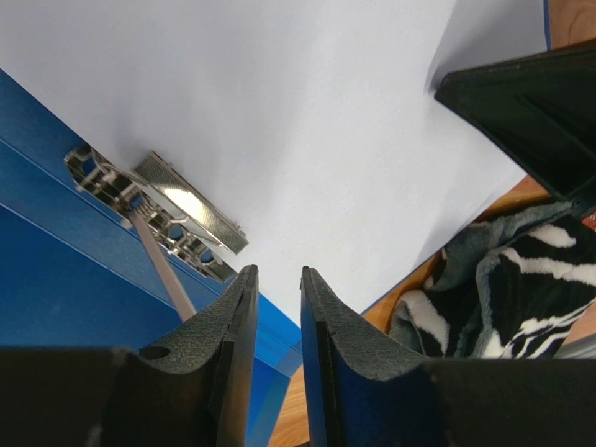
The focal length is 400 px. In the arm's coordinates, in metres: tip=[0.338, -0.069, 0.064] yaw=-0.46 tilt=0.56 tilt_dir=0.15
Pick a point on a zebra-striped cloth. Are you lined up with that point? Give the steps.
Zebra-striped cloth: pixel (516, 280)
Going straight down, the gripper lands at: (227, 212)
Error right in the image ≈ 0.183 m
Error up in the image ≈ -0.076 m
Image right, in the arm's axes = (cos(yaw), sin(yaw)) = (cos(-0.46), sin(-0.46)) = (0.896, -0.444)
Image up, in the arm's axes = (-sin(yaw), cos(yaw)) = (0.444, 0.896)
Move = error right × image right + error up × image up = 0.183 × (0.896, -0.444) + (-0.076) × (0.444, 0.896) = (0.130, -0.149) m
Target = tip + move = (0.338, -0.069) + (0.130, -0.149) = (0.468, -0.218) m
Distance to move = √(0.130² + (-0.149)²) = 0.198 m
Lined up (within 0.02 m)? 0.198 ≥ 0.02, so no
